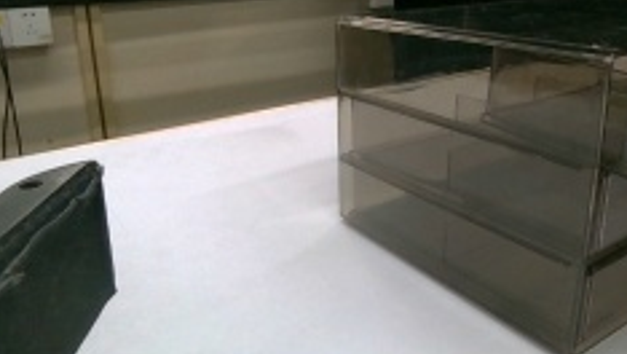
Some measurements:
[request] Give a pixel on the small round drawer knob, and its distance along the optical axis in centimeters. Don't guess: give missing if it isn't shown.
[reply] missing
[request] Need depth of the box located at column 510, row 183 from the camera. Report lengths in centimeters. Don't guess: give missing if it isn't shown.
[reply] Depth: 21.2 centimetres.
